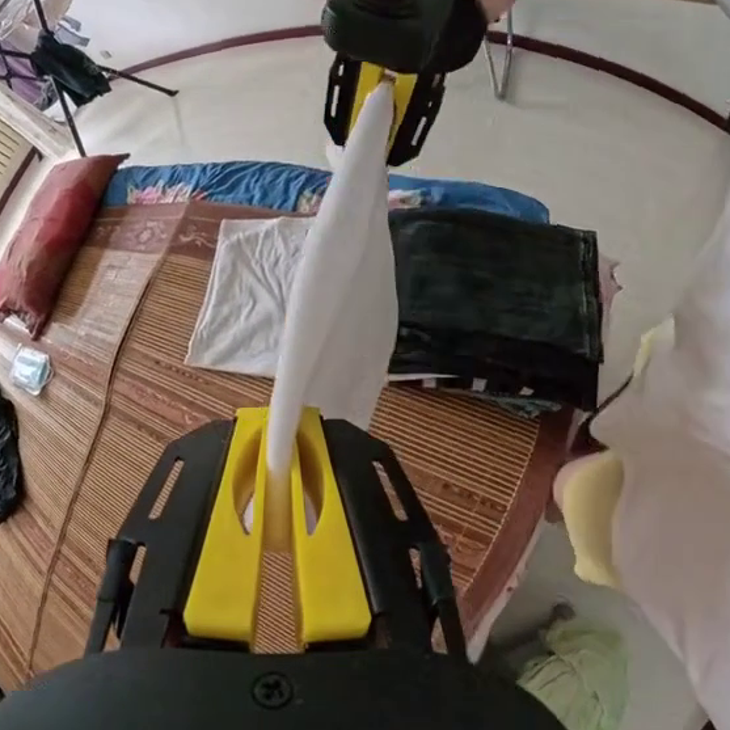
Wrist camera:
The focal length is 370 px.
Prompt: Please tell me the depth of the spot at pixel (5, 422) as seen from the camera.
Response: Roughly 1206 millimetres.

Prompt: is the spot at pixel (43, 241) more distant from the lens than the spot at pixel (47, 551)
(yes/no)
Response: yes

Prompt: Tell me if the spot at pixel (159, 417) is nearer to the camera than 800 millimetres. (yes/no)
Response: no

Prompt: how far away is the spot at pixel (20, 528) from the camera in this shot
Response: Roughly 1064 millimetres from the viewpoint.

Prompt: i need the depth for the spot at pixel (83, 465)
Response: Estimated at 1067 millimetres.

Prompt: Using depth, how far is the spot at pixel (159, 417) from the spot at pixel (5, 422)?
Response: My estimate is 1080 millimetres.

